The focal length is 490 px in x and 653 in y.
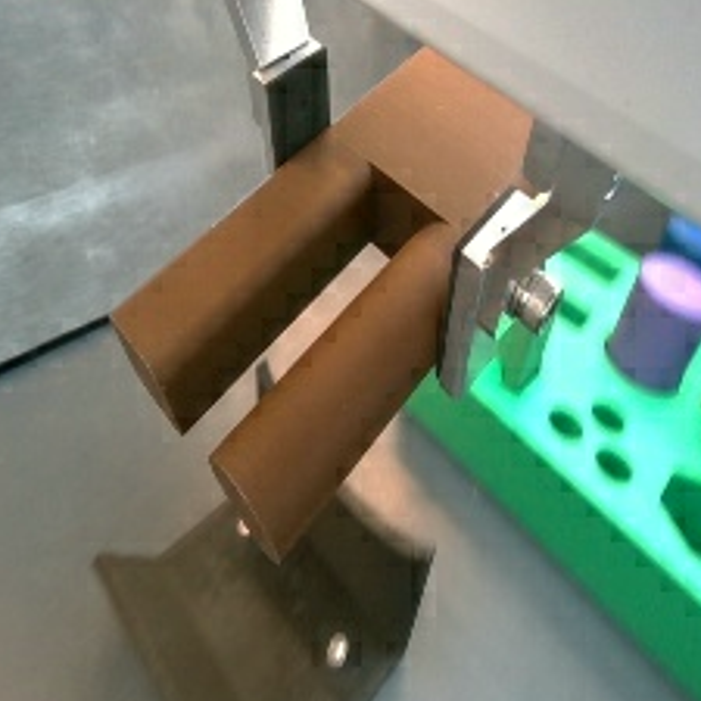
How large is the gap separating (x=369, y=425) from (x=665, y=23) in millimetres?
80

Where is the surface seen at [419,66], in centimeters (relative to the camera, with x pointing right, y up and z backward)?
(2.3, 7.2, -16.5)

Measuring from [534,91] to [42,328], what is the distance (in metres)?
0.378

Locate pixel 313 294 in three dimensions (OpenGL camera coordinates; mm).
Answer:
(-11, 13, -148)

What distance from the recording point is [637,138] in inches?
2.55

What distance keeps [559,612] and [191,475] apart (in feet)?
0.760

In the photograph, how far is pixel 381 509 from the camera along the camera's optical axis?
0.308 meters

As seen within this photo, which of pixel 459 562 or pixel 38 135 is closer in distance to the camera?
pixel 459 562

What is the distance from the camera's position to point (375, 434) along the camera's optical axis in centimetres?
12.1

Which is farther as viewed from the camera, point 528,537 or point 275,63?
point 528,537

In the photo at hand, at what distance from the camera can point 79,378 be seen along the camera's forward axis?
1.139ft

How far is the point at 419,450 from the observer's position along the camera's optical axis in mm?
340

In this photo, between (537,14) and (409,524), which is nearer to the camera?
(537,14)

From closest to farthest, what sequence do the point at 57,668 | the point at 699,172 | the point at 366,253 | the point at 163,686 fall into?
1. the point at 699,172
2. the point at 163,686
3. the point at 57,668
4. the point at 366,253

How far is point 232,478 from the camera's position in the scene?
0.102 meters

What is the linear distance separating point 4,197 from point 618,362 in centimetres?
44.6

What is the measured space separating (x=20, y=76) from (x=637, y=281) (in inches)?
18.16

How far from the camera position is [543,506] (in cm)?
29.2

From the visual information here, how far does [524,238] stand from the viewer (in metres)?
0.107

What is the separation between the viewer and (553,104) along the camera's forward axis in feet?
0.237

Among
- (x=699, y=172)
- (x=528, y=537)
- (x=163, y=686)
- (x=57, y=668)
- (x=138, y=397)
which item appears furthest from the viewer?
(x=138, y=397)

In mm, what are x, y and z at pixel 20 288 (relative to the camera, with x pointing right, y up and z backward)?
(-239, 34, -350)

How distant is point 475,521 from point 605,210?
0.343 meters
